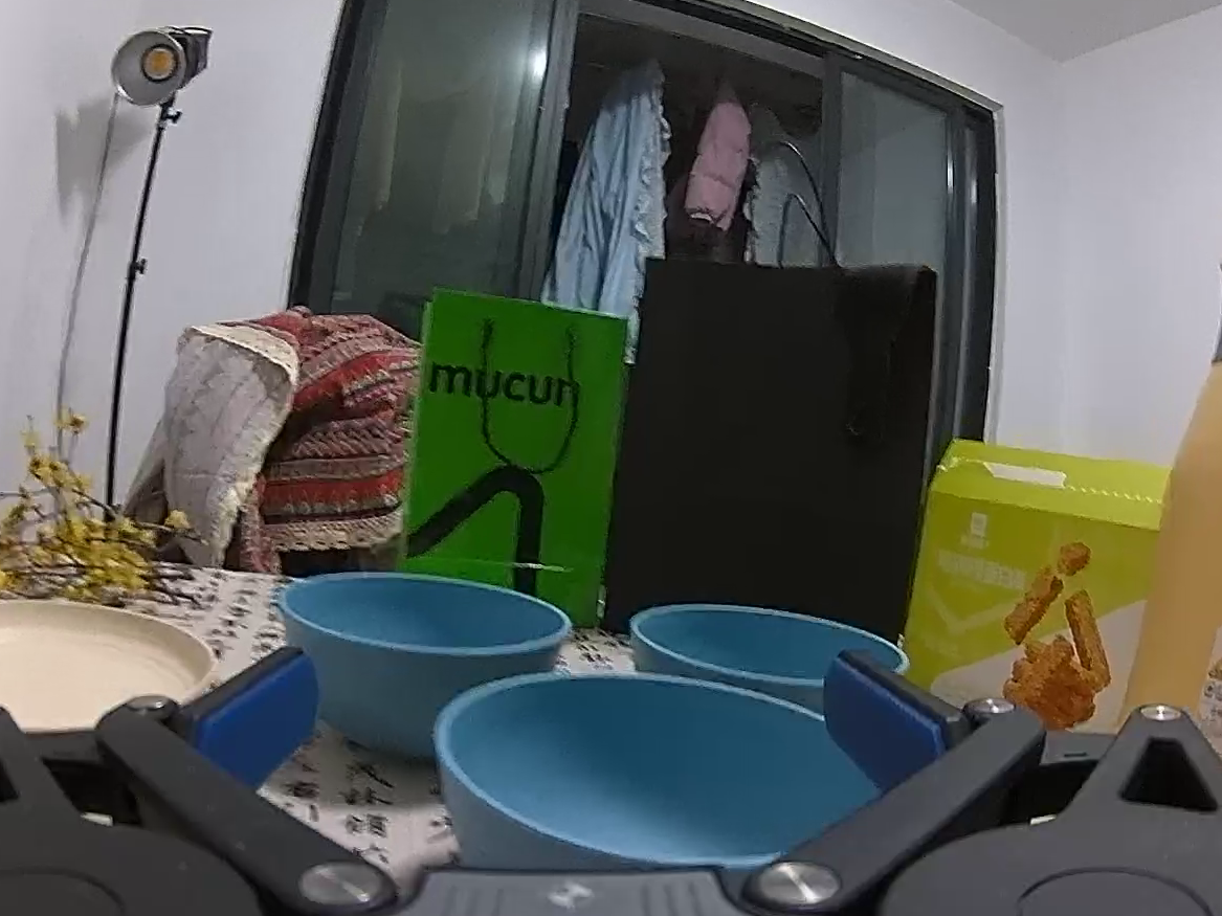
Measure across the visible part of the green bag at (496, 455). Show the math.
Real size ≈ 17.2 cm
Edge pixels: (412, 446), (614, 468)
Apparent size = √((614 − 412)² + (468 − 446)²) = 203 px
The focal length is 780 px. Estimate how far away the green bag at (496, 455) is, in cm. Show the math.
Depth = focal length × real size / apparent size = 780 × 17.2 / 203 = 66.1 cm
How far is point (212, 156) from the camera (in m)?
1.80
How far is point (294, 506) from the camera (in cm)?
114.4
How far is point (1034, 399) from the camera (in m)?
2.56
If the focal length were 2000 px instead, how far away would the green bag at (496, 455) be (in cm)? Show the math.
Depth = focal length × real size / apparent size = 2000 × 17.2 / 203 = 169.5 cm
